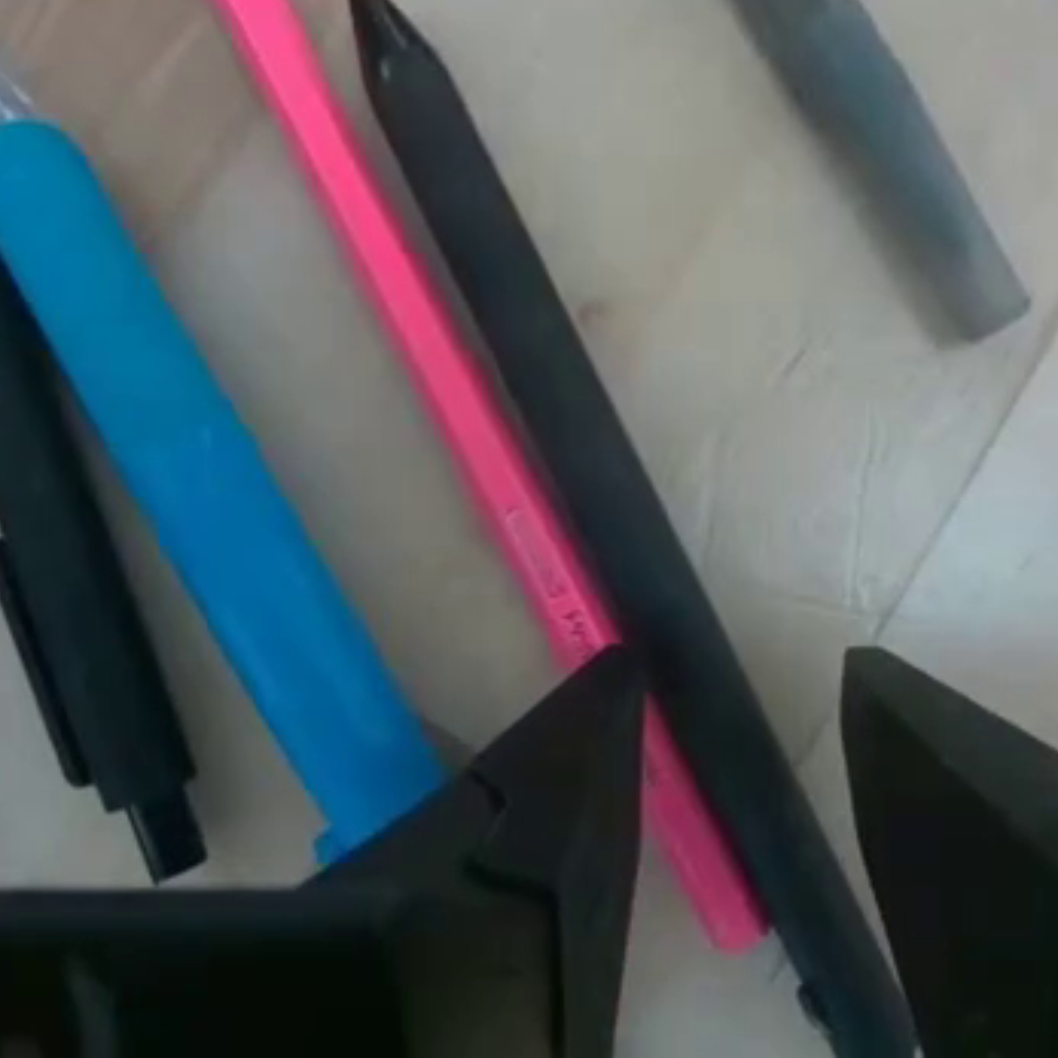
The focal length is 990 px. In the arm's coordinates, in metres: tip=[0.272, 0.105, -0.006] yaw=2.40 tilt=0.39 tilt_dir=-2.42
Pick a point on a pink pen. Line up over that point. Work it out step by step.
Pink pen: at (449, 419)
Going straight down, the gripper lands at: (738, 679)
Gap right in the picture ≈ -0.033 m
Gap up in the picture ≈ 0.030 m
Picture right, in the arm's axes = (cos(yaw), sin(yaw)) = (cos(2.40), sin(2.40)) = (-0.737, 0.675)
Picture up, in the arm's axes = (-sin(yaw), cos(yaw)) = (-0.675, -0.737)
Move = gap right × picture right + gap up × picture up = -0.033 × (-0.737, 0.675) + 0.030 × (-0.675, -0.737) = (0.004, -0.044) m
Goal = tip + move = (0.272, 0.105) + (0.004, -0.044) = (0.276, 0.061) m
Length of the move = √(0.004² + (-0.044)²) = 0.044 m
Lined up to begin with (within 0.02 m)? 0.044 ≥ 0.02, so no
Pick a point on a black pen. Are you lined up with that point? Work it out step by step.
Black pen: at (583, 480)
Going straight down, the gripper lands at: (738, 679)
Gap right in the picture ≈ -0.017 m
Gap up in the picture ≈ 0.023 m
Picture right, in the arm's axes = (cos(yaw), sin(yaw)) = (cos(2.40), sin(2.40)) = (-0.737, 0.675)
Picture up, in the arm's axes = (-sin(yaw), cos(yaw)) = (-0.675, -0.737)
Move = gap right × picture right + gap up × picture up = -0.017 × (-0.737, 0.675) + 0.023 × (-0.675, -0.737) = (-0.003, -0.028) m
Goal = tip + move = (0.272, 0.105) + (-0.003, -0.028) = (0.269, 0.077) m
Length of the move = √((-0.003)² + (-0.028)²) = 0.028 m
Lined up (within 0.02 m)? 0.028 ≥ 0.02, so no
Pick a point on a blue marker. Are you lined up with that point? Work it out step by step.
Blue marker: at (178, 449)
Going straight down, the gripper lands at: (738, 679)
Gap right in the picture ≈ -0.061 m
Gap up in the picture ≈ 0.025 m
Picture right, in the arm's axes = (cos(yaw), sin(yaw)) = (cos(2.40), sin(2.40)) = (-0.737, 0.675)
Picture up, in the arm's axes = (-sin(yaw), cos(yaw)) = (-0.675, -0.737)
Move = gap right × picture right + gap up × picture up = -0.061 × (-0.737, 0.675) + 0.025 × (-0.675, -0.737) = (0.028, -0.060) m
Goal = tip + move = (0.272, 0.105) + (0.028, -0.060) = (0.300, 0.045) m
Length of the move = √(0.028² + (-0.060)²) = 0.066 m
Lined up (within 0.02 m)? 0.066 ≥ 0.02, so no
